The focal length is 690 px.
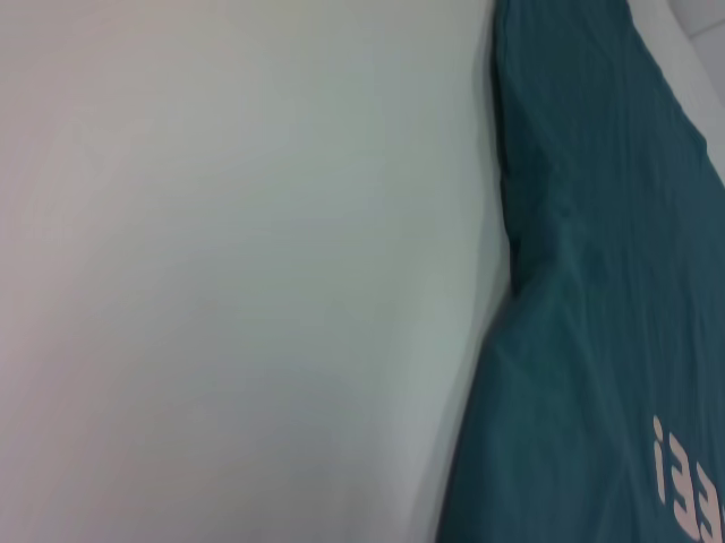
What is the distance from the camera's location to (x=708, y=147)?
2.630 feet

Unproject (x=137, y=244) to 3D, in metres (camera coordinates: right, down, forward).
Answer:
(-0.049, -0.007, 0.155)

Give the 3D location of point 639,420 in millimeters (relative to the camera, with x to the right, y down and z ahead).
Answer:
(147, 75, 360)

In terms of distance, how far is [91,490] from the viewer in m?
0.130

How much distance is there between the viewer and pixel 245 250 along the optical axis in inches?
7.12

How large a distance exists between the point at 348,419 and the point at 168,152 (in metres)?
0.086

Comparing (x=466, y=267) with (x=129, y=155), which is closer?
(x=129, y=155)

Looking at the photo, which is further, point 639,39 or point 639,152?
point 639,39

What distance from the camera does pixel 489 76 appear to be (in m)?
0.356

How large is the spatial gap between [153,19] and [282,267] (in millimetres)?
73

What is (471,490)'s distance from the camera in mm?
217

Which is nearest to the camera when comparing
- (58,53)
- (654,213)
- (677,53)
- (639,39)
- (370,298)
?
(58,53)

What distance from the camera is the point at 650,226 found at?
500mm

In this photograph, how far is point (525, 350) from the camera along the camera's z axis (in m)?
0.272

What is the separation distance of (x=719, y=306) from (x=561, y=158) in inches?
11.51

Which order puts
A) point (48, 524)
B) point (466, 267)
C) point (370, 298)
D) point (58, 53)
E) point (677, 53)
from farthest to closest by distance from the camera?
point (677, 53) → point (466, 267) → point (370, 298) → point (58, 53) → point (48, 524)

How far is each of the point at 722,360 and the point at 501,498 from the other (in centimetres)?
39.5

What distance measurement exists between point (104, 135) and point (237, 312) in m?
0.051

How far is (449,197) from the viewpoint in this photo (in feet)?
0.922

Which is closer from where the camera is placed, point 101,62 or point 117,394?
point 117,394

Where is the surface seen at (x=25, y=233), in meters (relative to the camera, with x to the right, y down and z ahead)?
(-0.064, -0.008, 0.136)

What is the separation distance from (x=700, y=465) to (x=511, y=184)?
0.227 meters

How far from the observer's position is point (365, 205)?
0.231 meters
